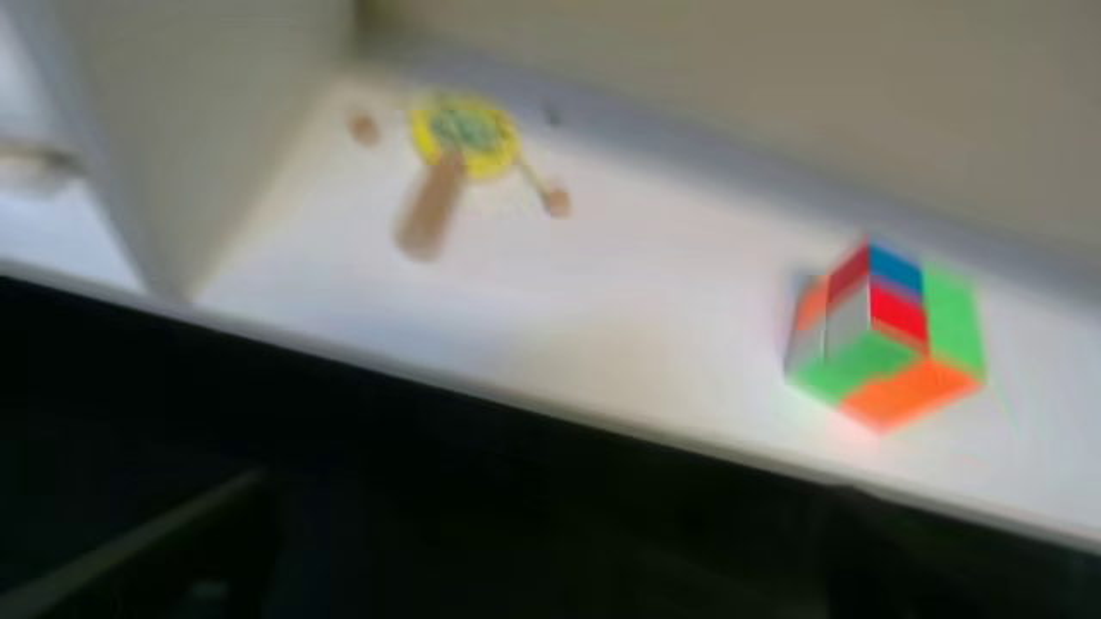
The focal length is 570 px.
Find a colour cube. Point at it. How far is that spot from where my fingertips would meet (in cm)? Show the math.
Where the fingertips would meet: at (549, 488), depth: about 9.9 cm
Colour cube: at (885, 351), depth: about 21.4 cm
Ahead = object depth - fingertip depth = 21.4 - 9.9 = 11.5 cm
Right of the fingertips: about 12.8 cm
Down from the fingertips: about -1.6 cm
Total distance = sqrt(ahead^2 + right^2 + down^2) = sqrt(11.5^2 + 12.8^2 + (-1.6)^2) = 17.3 cm
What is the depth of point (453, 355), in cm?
21.2
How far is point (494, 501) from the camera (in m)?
0.265
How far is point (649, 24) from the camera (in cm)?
28.0
